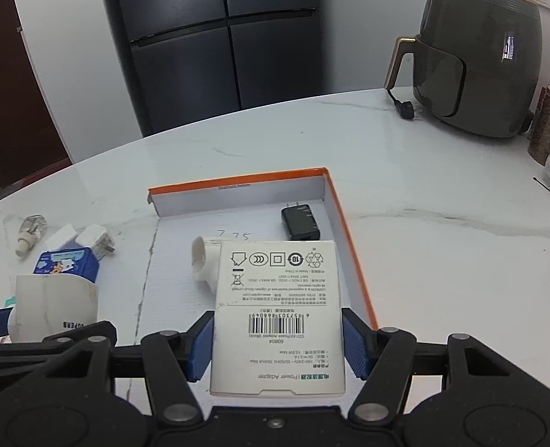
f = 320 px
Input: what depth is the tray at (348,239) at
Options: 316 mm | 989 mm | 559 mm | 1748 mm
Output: 316 mm
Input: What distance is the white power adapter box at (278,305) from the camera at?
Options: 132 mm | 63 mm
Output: 132 mm
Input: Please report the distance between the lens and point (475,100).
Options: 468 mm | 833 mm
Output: 468 mm
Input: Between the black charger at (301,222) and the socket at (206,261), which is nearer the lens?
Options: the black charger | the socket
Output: the socket
